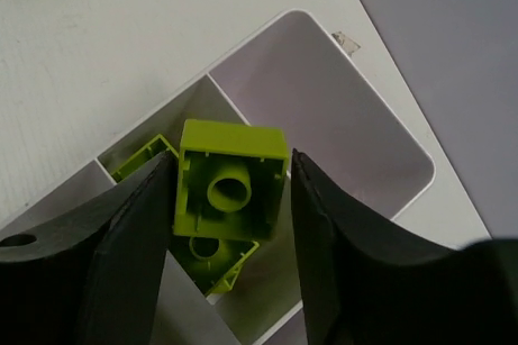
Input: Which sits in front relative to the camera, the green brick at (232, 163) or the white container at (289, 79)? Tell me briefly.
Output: The green brick is closest.
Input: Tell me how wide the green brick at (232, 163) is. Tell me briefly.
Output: Close to 0.03 m.
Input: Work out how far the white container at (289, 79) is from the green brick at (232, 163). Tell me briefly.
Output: roughly 0.08 m
